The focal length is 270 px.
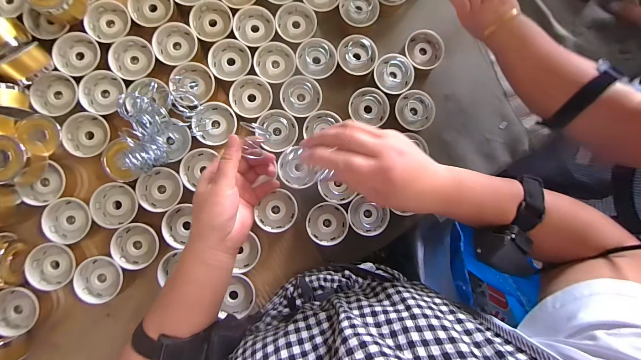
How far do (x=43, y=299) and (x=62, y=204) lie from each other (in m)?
0.15

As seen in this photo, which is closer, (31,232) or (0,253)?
(0,253)

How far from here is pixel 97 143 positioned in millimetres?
426

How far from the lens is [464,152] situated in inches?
19.38

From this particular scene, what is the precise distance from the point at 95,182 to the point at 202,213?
0.30 m

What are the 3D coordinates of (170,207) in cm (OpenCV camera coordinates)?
(-22.7, 4.2, 41.5)

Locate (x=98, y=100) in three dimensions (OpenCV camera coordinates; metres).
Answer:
(-0.342, -0.122, 0.422)

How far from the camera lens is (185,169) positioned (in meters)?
0.43

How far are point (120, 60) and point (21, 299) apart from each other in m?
0.39

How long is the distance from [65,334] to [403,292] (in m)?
0.53

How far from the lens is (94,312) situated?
457mm

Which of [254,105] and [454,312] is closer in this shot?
[454,312]

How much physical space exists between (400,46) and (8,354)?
0.77m

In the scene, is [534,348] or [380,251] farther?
[380,251]

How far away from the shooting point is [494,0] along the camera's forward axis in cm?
39.4

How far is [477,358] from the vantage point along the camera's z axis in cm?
21.4

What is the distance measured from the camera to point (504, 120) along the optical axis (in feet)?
1.61

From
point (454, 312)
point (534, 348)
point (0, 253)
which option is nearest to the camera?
point (534, 348)

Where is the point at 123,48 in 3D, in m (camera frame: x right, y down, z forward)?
(-0.307, -0.205, 0.429)

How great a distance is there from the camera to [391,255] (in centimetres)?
55.0

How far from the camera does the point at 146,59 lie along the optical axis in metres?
0.43

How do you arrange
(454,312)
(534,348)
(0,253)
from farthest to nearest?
(0,253)
(454,312)
(534,348)

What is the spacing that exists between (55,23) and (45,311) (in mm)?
433
